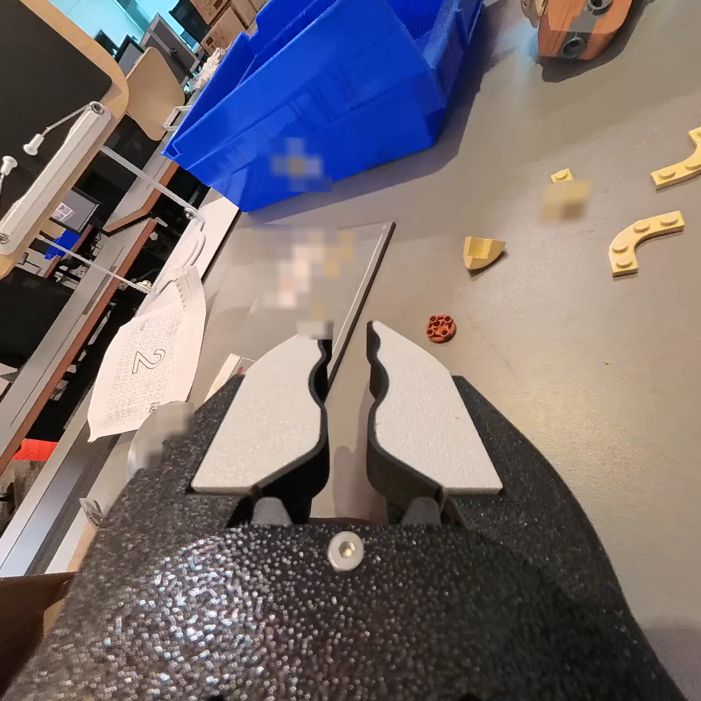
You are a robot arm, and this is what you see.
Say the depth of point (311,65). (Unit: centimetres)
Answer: 19.4cm
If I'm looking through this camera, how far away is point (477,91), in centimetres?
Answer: 22.8cm
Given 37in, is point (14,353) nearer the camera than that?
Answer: no
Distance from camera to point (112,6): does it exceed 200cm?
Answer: yes
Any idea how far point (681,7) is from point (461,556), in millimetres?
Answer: 295mm
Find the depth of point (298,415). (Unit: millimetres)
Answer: 80mm
